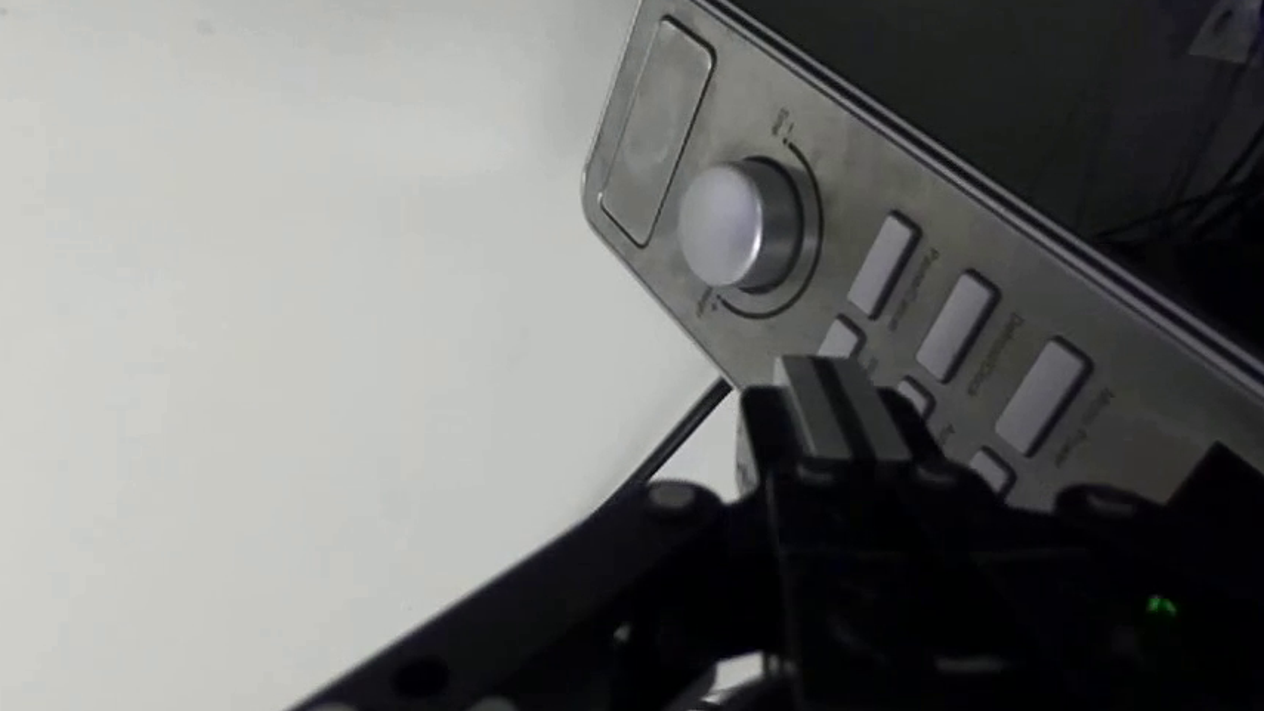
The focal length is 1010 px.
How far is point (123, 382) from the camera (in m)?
0.285
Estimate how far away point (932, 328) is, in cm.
20.7
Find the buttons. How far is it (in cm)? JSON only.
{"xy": [958, 327], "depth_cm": 20.2}
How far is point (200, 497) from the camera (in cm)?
32.5
